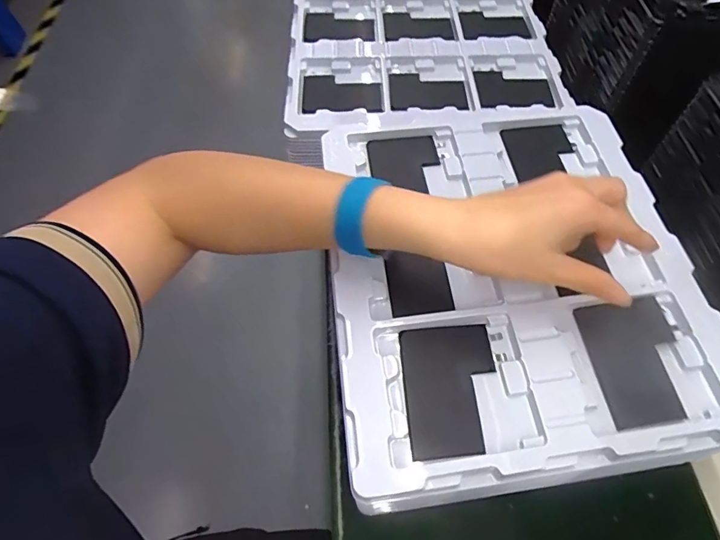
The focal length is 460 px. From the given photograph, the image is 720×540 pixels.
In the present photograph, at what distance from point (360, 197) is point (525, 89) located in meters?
0.355

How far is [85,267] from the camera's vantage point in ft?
0.865

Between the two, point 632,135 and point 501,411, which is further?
point 632,135

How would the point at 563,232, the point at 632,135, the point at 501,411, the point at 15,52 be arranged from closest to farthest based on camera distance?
the point at 563,232 → the point at 501,411 → the point at 632,135 → the point at 15,52

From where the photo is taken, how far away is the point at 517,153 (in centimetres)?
44.2

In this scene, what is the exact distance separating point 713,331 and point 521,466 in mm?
179

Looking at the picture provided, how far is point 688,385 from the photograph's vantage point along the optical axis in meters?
0.304

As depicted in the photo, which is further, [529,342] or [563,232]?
[529,342]

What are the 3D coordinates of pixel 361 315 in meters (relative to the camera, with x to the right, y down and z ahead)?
(0.002, 0.033, 0.332)

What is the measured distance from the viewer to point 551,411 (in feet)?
0.949

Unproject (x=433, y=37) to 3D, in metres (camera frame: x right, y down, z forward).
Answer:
(0.092, -0.290, 0.568)

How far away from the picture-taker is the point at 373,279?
35.1 centimetres

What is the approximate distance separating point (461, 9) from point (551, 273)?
49.2cm

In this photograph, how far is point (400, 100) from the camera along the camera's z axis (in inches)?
20.28

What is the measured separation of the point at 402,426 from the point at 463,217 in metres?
0.139

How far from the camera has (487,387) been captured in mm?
307

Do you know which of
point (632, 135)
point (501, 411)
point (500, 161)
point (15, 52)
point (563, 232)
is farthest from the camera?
point (15, 52)

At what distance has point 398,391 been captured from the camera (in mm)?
310

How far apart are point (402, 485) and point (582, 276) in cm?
16.9

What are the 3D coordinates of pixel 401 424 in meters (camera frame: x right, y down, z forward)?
(0.027, 0.100, 0.295)

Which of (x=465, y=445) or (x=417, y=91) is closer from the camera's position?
(x=465, y=445)

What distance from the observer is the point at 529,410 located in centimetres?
29.4

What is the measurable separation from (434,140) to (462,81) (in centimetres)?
14.4
